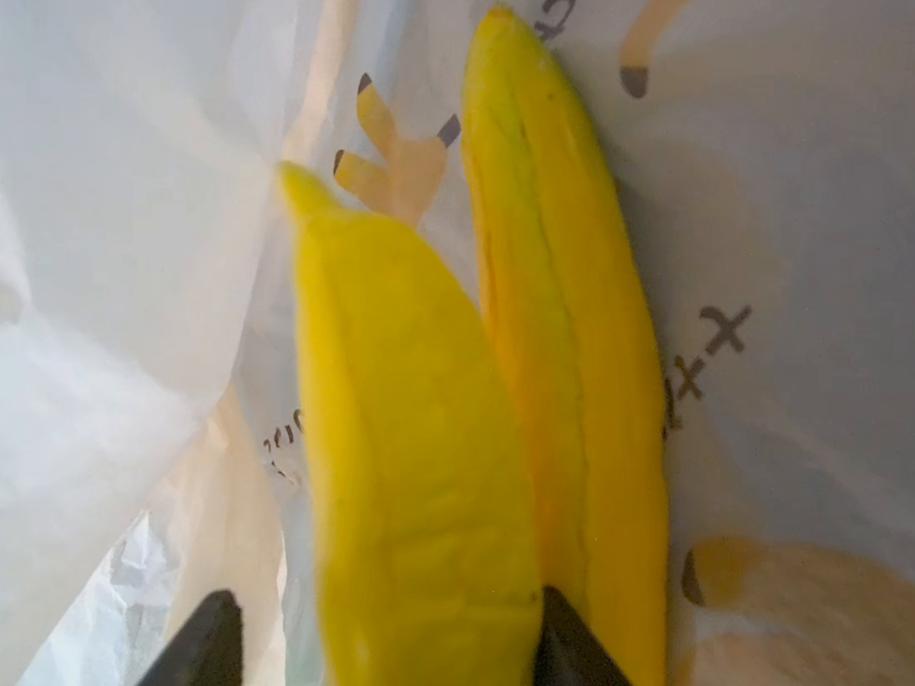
how much sideways and how much vertical for the gripper to target the yellow banana at (405, 481)
(Unit: cm) Digits only. Positive means right and down.
[+0.2, -3.5]
How far is the yellow banana at (405, 481) from where the picture was taken, in cm? Digits only.
7.7
